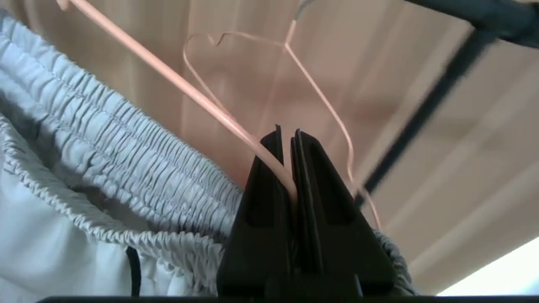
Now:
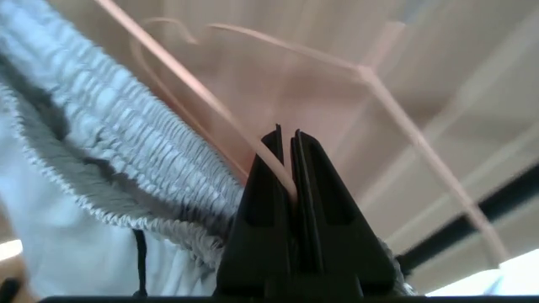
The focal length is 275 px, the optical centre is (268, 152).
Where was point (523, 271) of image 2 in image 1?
[503, 264]
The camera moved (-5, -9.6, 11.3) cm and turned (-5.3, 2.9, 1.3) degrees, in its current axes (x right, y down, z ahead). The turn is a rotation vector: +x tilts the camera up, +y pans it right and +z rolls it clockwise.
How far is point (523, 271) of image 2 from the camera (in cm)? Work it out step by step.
In image 1: (503, 264)
Lens distortion: small
Without the rotation = (503, 264) rotated by (5.3, -2.9, -1.3) degrees = (475, 227)
Disparity in x = 475 - 523 = -48 px
Pixels from centre = 475 - 268 = 207 px
Depth = (focal length * move right - pixels from centre * move ahead) / disparity = (275 * (-5) - 207 * 11.3) / (-48) = (-1375 - 2339.1) / (-48) = -3714.1 / (-48) = 77.4 cm
